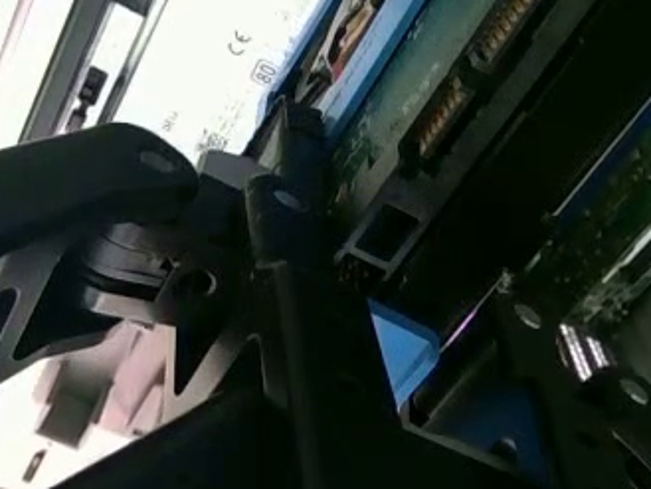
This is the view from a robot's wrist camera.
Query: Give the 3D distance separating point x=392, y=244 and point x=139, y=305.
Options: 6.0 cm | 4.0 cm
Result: 4.0 cm
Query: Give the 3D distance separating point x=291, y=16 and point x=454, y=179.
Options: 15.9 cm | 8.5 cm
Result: 15.9 cm
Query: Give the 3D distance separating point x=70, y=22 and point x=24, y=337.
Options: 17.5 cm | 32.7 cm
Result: 17.5 cm
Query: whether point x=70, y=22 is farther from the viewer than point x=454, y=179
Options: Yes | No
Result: Yes
